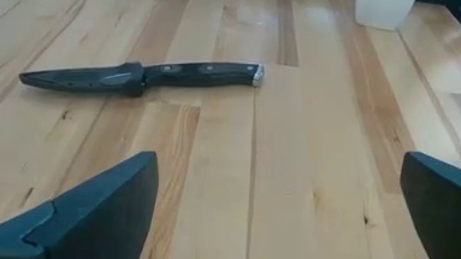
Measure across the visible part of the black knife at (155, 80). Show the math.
Actual size ≈ 19.7 cm
Edges: (21, 80), (261, 80)
Size in the image = 261 − 21 = 240 px
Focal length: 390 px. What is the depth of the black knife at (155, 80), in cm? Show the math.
Distance = focal length × actual size / size in the image = 390 × 19.7 / 240 = 32.0 cm
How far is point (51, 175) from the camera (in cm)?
25.3
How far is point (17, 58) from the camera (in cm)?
34.9
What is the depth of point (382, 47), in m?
0.44
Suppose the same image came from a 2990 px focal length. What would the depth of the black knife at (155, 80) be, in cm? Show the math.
Distance = focal length × actual size / size in the image = 2990 × 19.7 / 240 = 245.4 cm
